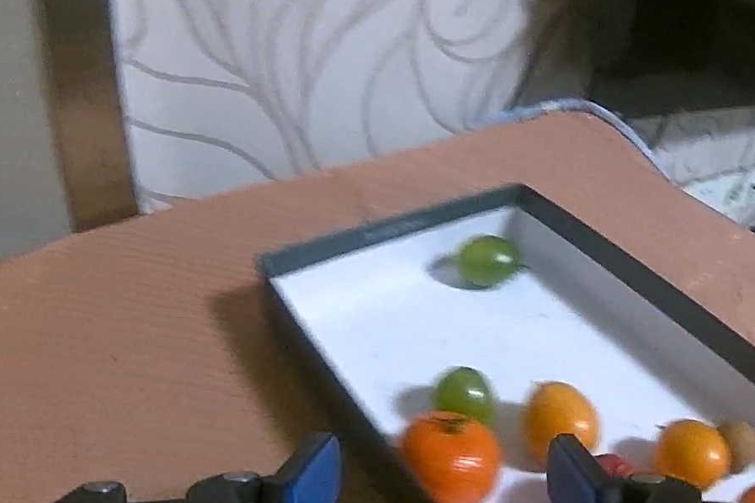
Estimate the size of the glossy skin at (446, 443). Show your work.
Real size ≈ 3.9 cm
Edges: (425, 414), (485, 498)
Apparent size = sqrt((485 - 425)^2 + (498 - 414)^2) = 103 px
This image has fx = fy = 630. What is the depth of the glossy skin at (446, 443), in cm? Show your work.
Depth = focal length * real size / apparent size = 630 * 3.9 / 103 = 23.9 cm
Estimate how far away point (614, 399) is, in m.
0.30
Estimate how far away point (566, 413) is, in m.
0.25
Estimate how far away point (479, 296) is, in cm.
35.2
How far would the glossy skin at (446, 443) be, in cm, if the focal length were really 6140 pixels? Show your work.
Depth = focal length * real size / apparent size = 6140 * 3.9 / 103 = 232.5 cm
